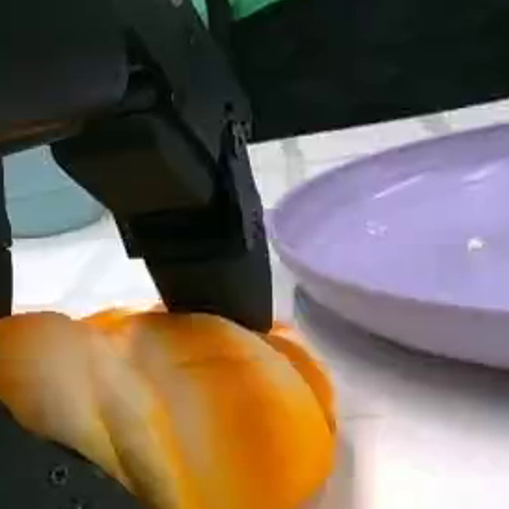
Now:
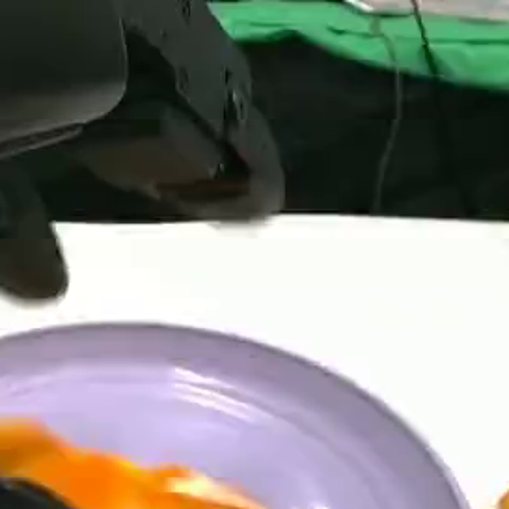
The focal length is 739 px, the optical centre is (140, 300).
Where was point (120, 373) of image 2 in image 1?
[505, 171]
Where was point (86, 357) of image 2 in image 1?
[466, 162]
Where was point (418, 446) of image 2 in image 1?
out of view
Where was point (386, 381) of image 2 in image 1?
out of view
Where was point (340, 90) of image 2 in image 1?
out of view
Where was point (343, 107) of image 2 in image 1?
out of view
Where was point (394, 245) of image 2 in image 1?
out of view
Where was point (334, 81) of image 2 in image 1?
out of view
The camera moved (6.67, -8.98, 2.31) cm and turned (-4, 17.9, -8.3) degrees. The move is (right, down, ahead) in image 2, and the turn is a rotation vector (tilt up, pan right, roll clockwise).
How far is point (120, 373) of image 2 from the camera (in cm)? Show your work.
In image 1: (505, 171)
Lens distortion: small
Without the rotation = (505, 171) rotated by (4, -17.9, 8.3) degrees = (269, 166)
Parallax in y = 166 - 373 = -207 px
Pixels from centre = 166 - 300 = -134 px
Depth = (focal length * move down - pixels from centre * move ahead) / parallax = (739 * (-8.98) - (-134) * 2.31) / (-207) = (-6636.22 - (-309.54)) / (-207) = -6326.68 / (-207) = 30.6 cm
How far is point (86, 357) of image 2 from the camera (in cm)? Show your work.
In image 1: (466, 162)
Lens distortion: small
Without the rotation = (466, 162) rotated by (4, -17.9, 8.3) degrees = (238, 151)
Parallax in y = 151 - 357 = -206 px
Pixels from centre = 151 - 300 = -149 px
Depth = (focal length * move down - pixels from centre * move ahead) / parallax = (739 * (-8.98) - (-149) * 2.31) / (-206) = (-6636.22 - (-344.19)) / (-206) = -6292.03 / (-206) = 30.5 cm
